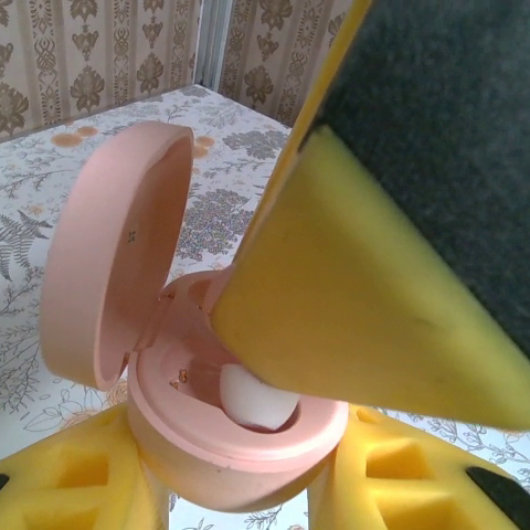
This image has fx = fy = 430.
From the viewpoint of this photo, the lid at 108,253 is 5.4 cm away.
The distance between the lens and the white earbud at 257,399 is 6.4 cm.
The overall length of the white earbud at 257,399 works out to 1.2 cm.
